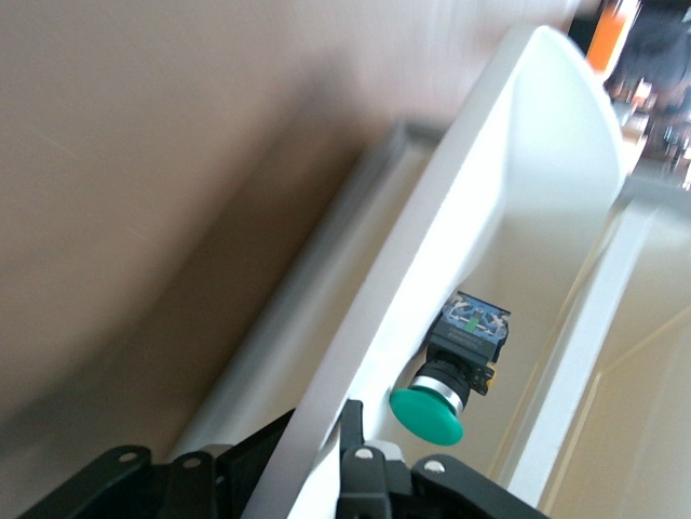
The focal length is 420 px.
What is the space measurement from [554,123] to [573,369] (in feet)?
0.391

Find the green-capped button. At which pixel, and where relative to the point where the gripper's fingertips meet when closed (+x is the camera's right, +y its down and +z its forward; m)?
(434,398), offset (0.051, 0.001, 0.033)

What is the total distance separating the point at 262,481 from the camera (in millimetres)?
106

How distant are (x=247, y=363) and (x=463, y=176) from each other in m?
0.157

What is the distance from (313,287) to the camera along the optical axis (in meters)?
0.250

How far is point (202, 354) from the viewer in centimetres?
21.1

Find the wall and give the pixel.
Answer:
(454, 216)

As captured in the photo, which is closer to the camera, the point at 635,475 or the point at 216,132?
the point at 216,132

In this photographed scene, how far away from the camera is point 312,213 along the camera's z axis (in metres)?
0.242

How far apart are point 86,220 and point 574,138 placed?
0.218 metres

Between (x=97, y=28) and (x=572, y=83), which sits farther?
(x=572, y=83)

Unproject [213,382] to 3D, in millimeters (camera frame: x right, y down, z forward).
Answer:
(-75, 65, 230)

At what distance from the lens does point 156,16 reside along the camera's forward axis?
12.5 cm

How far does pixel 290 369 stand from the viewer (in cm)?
24.1

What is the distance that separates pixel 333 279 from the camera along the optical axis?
0.834 ft

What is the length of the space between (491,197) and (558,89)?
71 millimetres

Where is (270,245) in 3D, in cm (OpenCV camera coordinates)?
(-4.1, -1.0, 22.1)

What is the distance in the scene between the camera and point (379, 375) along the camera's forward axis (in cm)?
18.3

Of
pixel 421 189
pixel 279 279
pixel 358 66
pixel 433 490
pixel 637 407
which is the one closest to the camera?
pixel 433 490
